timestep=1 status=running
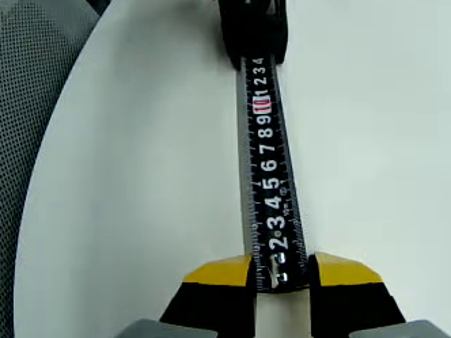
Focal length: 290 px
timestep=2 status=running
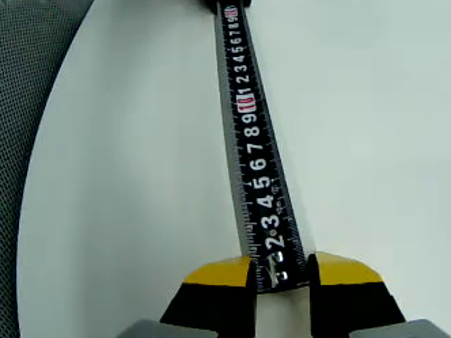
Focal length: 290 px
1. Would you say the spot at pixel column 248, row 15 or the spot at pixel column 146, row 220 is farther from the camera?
the spot at pixel column 248, row 15
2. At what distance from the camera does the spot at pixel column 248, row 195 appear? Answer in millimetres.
140 millimeters
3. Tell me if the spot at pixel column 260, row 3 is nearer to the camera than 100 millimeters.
no
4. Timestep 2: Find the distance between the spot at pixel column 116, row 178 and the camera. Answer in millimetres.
169 millimeters
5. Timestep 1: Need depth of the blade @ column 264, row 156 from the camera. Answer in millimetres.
147 millimeters
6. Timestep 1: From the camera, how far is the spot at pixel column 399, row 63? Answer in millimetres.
172 millimeters
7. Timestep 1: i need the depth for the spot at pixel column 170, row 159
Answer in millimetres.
167 millimeters
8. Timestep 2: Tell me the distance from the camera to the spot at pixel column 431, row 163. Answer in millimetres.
133 millimeters
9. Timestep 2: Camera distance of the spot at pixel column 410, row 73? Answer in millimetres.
162 millimeters
